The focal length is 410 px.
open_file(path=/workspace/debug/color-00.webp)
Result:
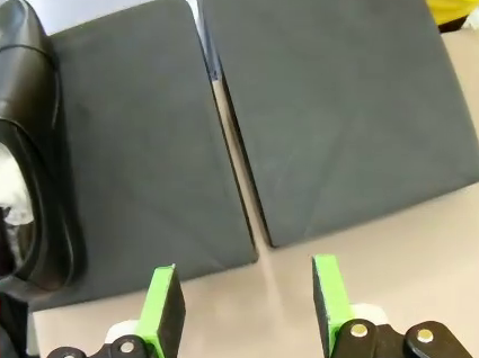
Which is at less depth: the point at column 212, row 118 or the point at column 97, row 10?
point at column 212, row 118
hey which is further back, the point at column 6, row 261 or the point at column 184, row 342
point at column 184, row 342
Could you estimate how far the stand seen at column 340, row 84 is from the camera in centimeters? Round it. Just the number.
35
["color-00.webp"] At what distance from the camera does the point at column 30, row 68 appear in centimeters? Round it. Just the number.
30
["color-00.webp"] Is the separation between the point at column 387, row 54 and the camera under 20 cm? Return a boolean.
false
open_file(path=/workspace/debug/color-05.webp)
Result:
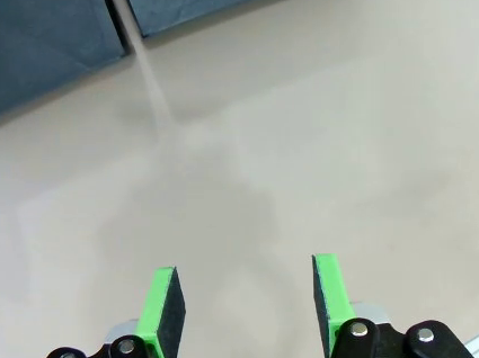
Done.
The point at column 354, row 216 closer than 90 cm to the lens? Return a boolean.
true
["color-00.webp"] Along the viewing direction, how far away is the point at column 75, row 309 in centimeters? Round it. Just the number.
39
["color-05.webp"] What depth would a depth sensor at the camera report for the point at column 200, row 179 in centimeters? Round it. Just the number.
35
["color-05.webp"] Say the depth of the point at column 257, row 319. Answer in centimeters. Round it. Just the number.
36
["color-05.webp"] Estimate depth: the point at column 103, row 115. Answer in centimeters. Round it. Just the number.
33
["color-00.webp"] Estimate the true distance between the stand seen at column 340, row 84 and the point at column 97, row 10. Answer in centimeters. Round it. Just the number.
167
